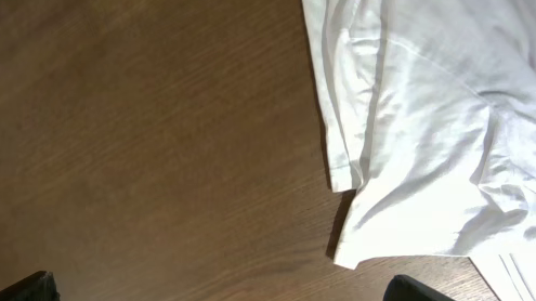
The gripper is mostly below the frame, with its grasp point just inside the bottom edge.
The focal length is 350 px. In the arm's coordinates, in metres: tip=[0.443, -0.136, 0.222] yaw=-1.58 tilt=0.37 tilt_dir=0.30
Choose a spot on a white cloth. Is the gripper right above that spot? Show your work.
White cloth: pixel (442, 50)
Where the gripper would land: (251, 180)
Error right in the picture ≈ 0.154 m
Error up in the picture ≈ 0.110 m
Picture right, in the arm's axes = (cos(yaw), sin(yaw)) = (cos(-1.58), sin(-1.58)) = (-0.009, -1.000)
Picture up, in the arm's axes = (-sin(yaw), cos(yaw)) = (1.000, -0.009)
Move = error right × picture right + error up × picture up = 0.154 × (-0.009, -1.000) + 0.110 × (1.000, -0.009) = (0.109, -0.155) m
Target = tip + move = (0.443, -0.136) + (0.109, -0.155) = (0.552, -0.291) m
Distance to move = √(0.109² + (-0.155)²) = 0.189 m
Lined up (within 0.02 m)? 0.189 ≥ 0.02, so no
